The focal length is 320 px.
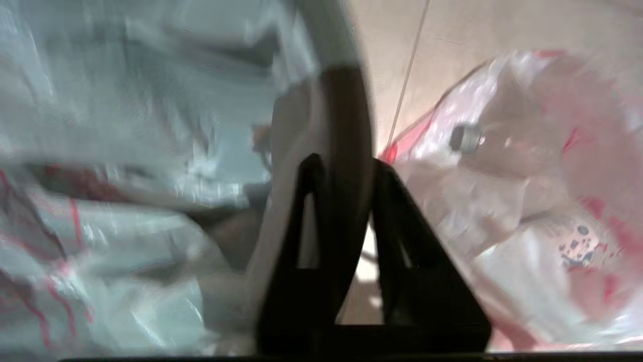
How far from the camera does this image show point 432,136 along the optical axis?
12.60 inches

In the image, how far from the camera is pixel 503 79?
30.8 cm

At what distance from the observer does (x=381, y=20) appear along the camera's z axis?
0.342 metres

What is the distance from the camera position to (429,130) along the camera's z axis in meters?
0.323

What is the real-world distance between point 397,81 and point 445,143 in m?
0.084

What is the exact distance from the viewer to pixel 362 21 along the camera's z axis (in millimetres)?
343

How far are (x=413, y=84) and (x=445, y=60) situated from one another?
44 millimetres

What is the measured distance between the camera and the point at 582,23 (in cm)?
34.0

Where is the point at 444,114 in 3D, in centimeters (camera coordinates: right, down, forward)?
(12.4, -6.7, 32.3)

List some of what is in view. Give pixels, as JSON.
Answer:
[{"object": "ring", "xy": [347, 125]}]

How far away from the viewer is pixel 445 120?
12.63 inches

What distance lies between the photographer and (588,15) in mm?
340

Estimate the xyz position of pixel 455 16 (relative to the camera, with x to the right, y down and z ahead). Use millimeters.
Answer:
(143, -176, 341)
